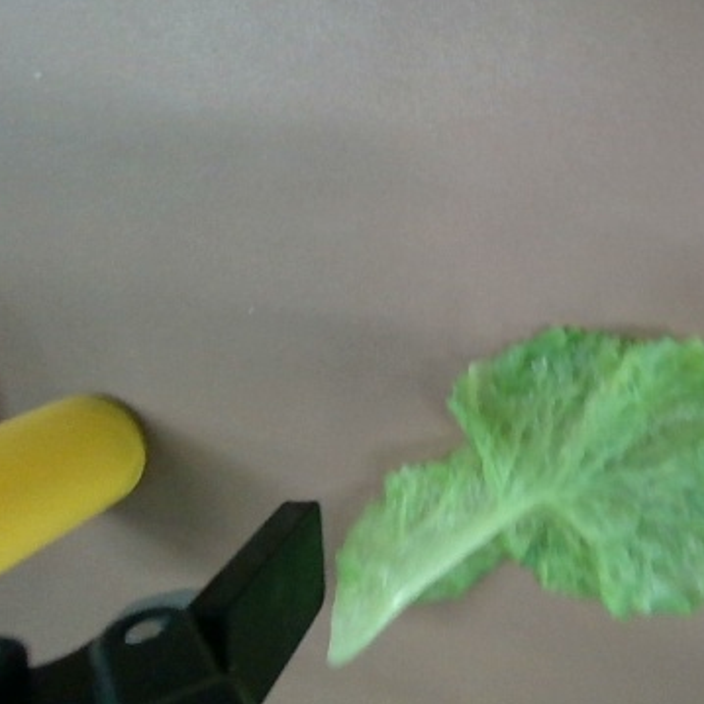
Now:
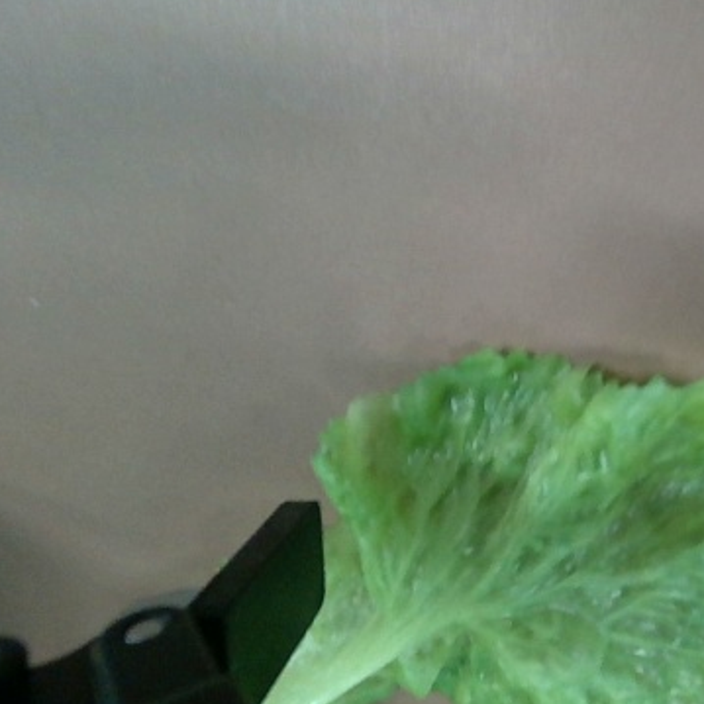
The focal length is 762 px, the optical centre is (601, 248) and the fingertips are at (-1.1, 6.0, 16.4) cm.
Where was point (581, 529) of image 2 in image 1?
[621, 439]
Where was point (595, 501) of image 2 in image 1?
[629, 421]
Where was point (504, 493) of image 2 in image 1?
[569, 421]
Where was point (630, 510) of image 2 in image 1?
[652, 428]
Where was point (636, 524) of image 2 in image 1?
[656, 437]
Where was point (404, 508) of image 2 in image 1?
[505, 433]
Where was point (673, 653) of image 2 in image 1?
[683, 524]
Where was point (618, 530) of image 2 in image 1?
[644, 442]
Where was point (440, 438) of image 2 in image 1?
[525, 387]
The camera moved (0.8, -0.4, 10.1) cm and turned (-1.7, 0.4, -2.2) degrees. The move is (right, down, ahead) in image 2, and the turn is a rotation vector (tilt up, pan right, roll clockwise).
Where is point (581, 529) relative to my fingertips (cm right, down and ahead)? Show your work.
Match in image 1: (621, 439)
Lens distortion: small
Corrected for the turn = (621, 439) rotated by (1.7, -0.4, 2.2) degrees = (609, 416)
Parallax in y = 416 − 529 = -113 px
Pixels from centre = 416 − 248 = 168 px
Depth = (focal length × move down − pixels from centre × move ahead) / parallax = (762 × (-0.4) − 168 × 10.1) / (-113) = (-304.8 − 1696.8) / (-113) = -2001.6 / (-113) = 17.7 cm
Right of the camera = (x − centre x) × depth / focal length = (581 − 601) × 17.7 / 762 = -0.5 cm
Down from the camera = (y − centre y) × depth / focal length = (529 − 248) × 17.7 / 762 = 6.5 cm
From the fingertips = (right, down, depth) − fingertips = (-0.5, 6.5, 17.7) − (-1.1, 6.0, 16.4) = (0.6, 0.5, 1.3) cm
If I closed now, would that point be between the fingertips? maybe
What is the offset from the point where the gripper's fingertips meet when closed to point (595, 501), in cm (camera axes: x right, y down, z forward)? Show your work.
Match in image 1: (629, 421)
Lens distortion: small
Corrected for the turn = (629, 421) rotated by (1.7, -0.4, 2.2) degrees = (617, 398)
Parallax in y = 398 − 501 = -103 px
Pixels from centre = 398 − 248 = 150 px
Depth = (focal length × move down − pixels from centre × move ahead) / parallax = (762 × (-0.4) − 150 × 10.1) / (-103) = (-304.8 − 1515) / (-103) = -1819.8 / (-103) = 17.7 cm
Right of the camera = (x − centre x) × depth / focal length = (595 − 601) × 17.7 / 762 = -0.1 cm
Down from the camera = (y − centre y) × depth / focal length = (501 − 248) × 17.7 / 762 = 5.9 cm
From the fingertips = (right, down, depth) − fingertips = (-0.1, 5.9, 17.7) − (-1.1, 6.0, 16.4) = (1.0, -0.1, 1.3) cm
If I closed now, would that point be between the fingertips? maybe
